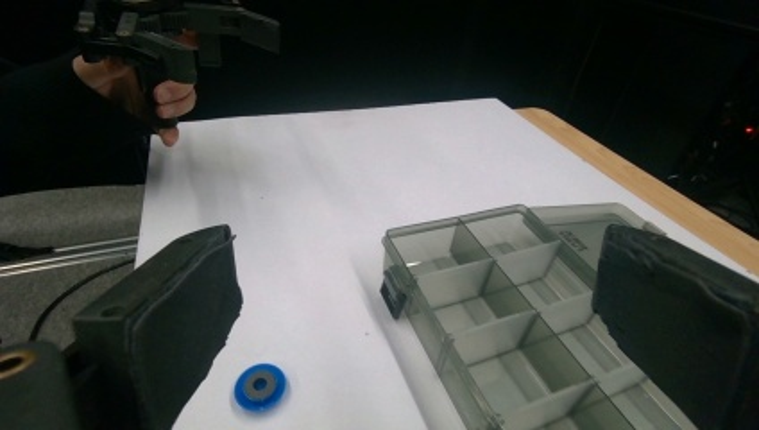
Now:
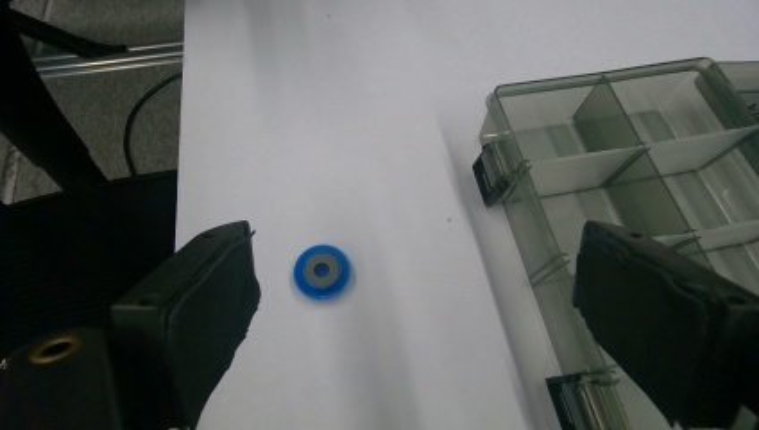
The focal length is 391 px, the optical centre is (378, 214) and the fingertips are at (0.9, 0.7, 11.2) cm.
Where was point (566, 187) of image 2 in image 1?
[452, 297]
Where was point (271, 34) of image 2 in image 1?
[216, 209]
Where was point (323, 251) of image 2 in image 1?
[261, 368]
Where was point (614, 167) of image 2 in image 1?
[481, 277]
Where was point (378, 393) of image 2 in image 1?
out of view
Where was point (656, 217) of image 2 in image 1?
[517, 309]
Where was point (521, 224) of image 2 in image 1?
[421, 326]
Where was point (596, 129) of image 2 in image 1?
[468, 258]
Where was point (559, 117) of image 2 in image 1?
[440, 251]
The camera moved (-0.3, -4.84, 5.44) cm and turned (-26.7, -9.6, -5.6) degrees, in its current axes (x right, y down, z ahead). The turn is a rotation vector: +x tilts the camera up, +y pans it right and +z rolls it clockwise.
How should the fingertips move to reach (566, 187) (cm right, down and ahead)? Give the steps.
In image 1: (452, 297)
Lens distortion: small
Corrected for the turn = (452, 297) rotated by (26.7, 9.6, 5.6) degrees = (525, 122)
Parallax in y = 122 − 187 = -65 px
Pixels from centre = 122 − 214 = -92 px
Depth = (focal length × move down − pixels from centre × move ahead) ÷ parallax = (391 × (-4.84) − (-92) × 5.44) ÷ (-65) = (-1892.44 − (-500.48)) ÷ (-65) = -1391.96 ÷ (-65) = 21.4 cm
Right of the camera = (x − centre x) × depth ÷ focal length = (566 − 378) × 21.4 ÷ 391 = 10.3 cm
Down from the camera = (y − centre y) × depth ÷ focal length = (187 − 214) × 21.4 ÷ 391 = -1.5 cm
Offset = (right, down, depth) − fingertips = (10.3, -1.5, 21.4) − (0.9, 0.7, 11.2) = (9.4, -2.2, 10.2) cm
Between the fingers? no
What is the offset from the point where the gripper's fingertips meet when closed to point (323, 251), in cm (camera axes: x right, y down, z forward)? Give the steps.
In image 1: (261, 368)
Lens distortion: small
Corrected for the turn = (261, 368) rotated by (26.7, 9.6, 5.6) degrees = (331, 169)
Parallax in y = 169 − 251 = -82 px
Pixels from centre = 169 − 214 = -45 px
Depth = (focal length × move down − pixels from centre × move ahead) ÷ parallax = (391 × (-4.84) − (-45) × 5.44) ÷ (-82) = (-1892.44 − (-244.8)) ÷ (-82) = -1647.64 ÷ (-82) = 20.1 cm
Right of the camera = (x − centre x) × depth ÷ focal length = (323 − 378) × 20.1 ÷ 391 = -2.8 cm
Down from the camera = (y − centre y) × depth ÷ focal length = (251 − 214) × 20.1 ÷ 391 = 1.9 cm
Offset = (right, down, depth) − fingertips = (-2.8, 1.9, 20.1) − (0.9, 0.7, 11.2) = (-3.7, 1.2, 8.9) cm
Between the fingers? no
